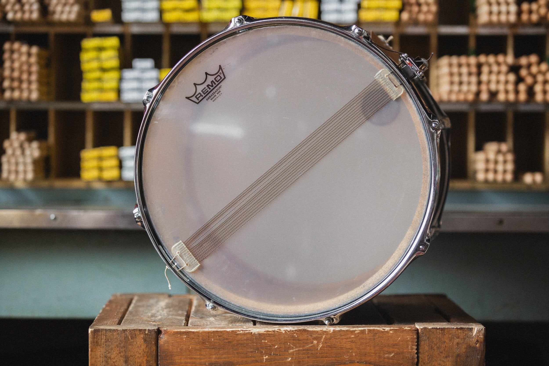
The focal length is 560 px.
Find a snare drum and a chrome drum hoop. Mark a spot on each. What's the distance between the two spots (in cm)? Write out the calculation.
Snare drum: pixel (292, 167), depth ≈ 68.3 cm
Chrome drum hoop: pixel (433, 154), depth ≈ 64.3 cm
Difference in the image plane ≈ 16.0 cm
Depth difference = 68.3 − 64.3 = 4.0 cm
Total distance = √(difference in the image plane² + depth difference²) = √(16.0² + 4.0²) = 16.5 cm
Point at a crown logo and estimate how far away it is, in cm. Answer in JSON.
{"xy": [207, 85], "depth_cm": 67.9}
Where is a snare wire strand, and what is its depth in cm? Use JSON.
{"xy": [286, 171], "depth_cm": 68.3}
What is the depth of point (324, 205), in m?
0.681
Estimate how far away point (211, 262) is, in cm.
69.1
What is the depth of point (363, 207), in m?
0.675
